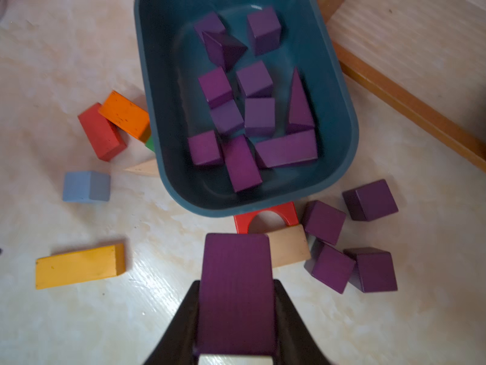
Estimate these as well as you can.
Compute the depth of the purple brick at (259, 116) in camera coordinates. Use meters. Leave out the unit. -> 0.204
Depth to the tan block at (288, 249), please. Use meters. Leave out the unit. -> 0.184
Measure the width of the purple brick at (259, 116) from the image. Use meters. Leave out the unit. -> 0.030
